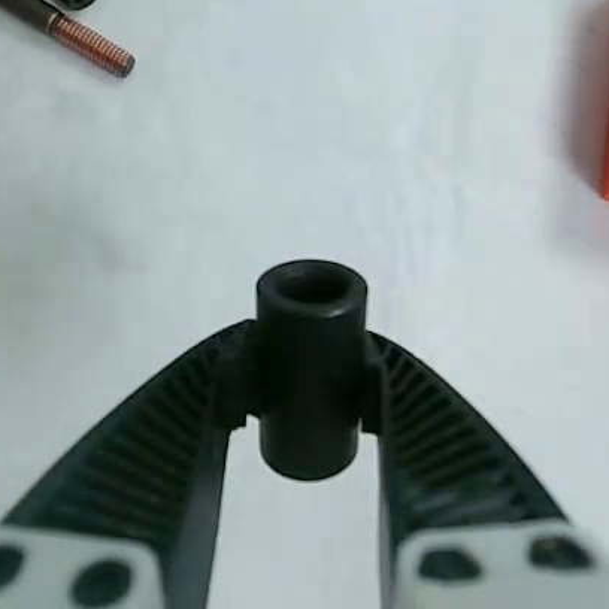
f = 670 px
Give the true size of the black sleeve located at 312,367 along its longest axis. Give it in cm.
4.4 centimetres

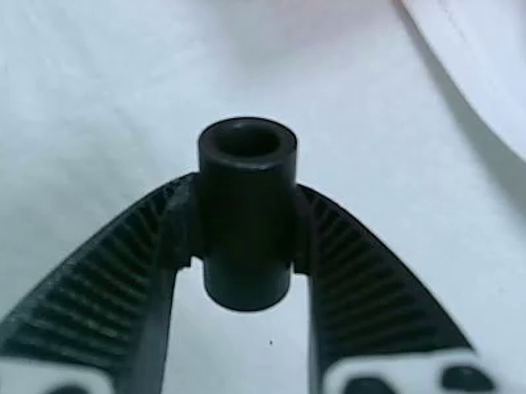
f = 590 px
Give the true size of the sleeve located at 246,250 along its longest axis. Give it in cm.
4.3 centimetres

